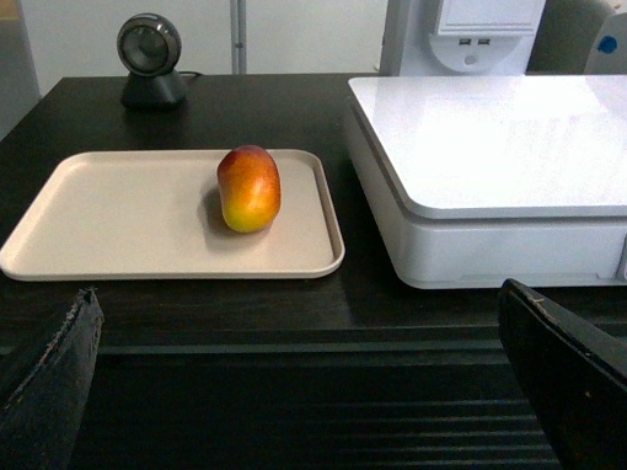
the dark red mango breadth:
5.8 cm
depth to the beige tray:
49.0 cm
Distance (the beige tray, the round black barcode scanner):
30.8 cm
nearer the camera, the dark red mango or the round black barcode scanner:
the dark red mango
